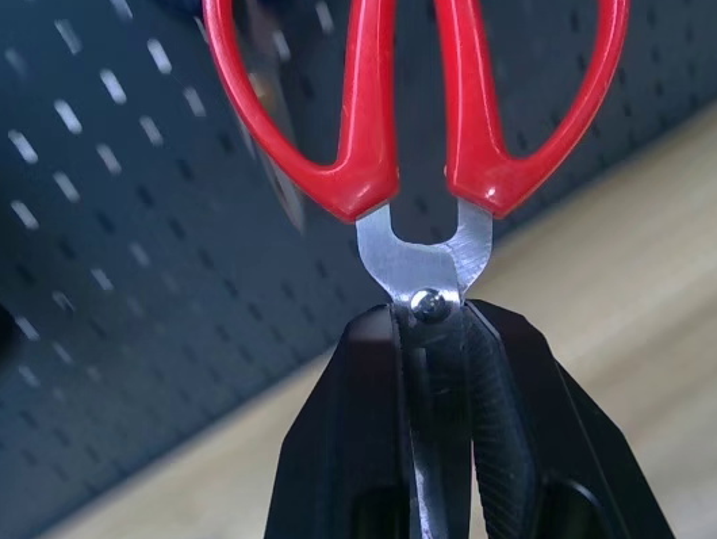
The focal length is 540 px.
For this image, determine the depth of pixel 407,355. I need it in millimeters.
Approx. 93 millimeters
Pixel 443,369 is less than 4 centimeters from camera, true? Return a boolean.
False
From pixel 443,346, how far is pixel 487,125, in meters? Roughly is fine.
Approx. 0.04 meters
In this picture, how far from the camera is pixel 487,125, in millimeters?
Approx. 90 millimeters
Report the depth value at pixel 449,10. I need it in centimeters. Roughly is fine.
Approx. 9 centimeters
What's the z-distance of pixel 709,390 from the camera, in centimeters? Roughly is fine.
Approx. 25 centimeters
